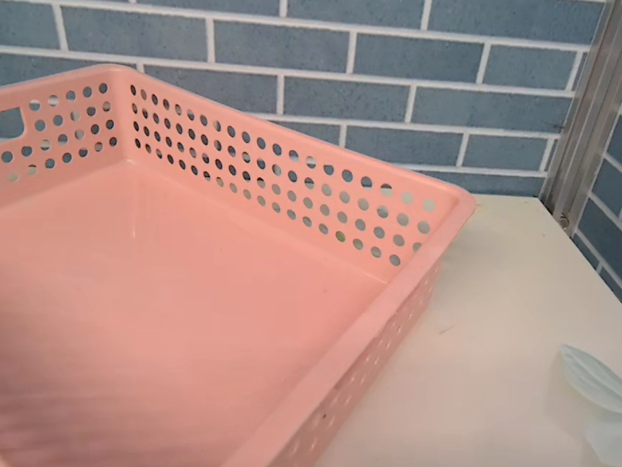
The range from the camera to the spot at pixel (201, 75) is 18 inches.
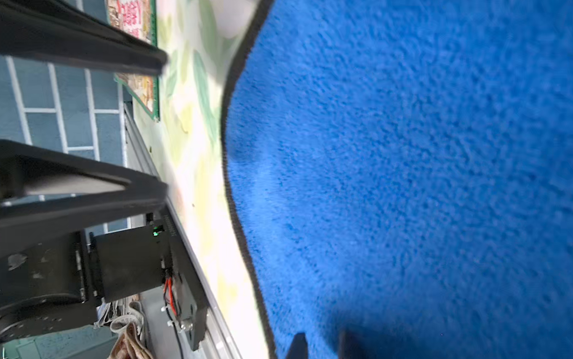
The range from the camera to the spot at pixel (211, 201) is 8 inches.
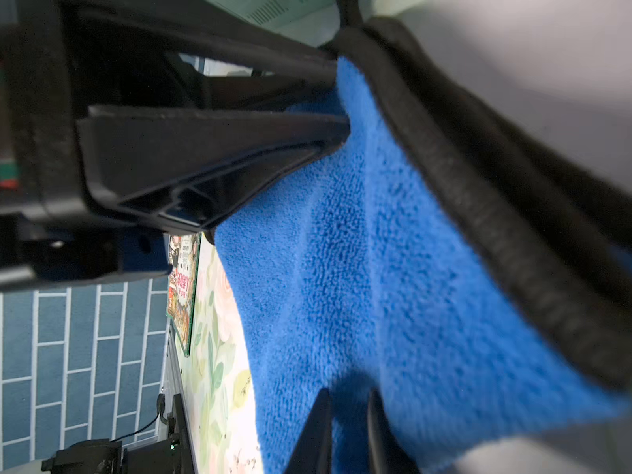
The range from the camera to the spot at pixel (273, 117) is 3 inches.
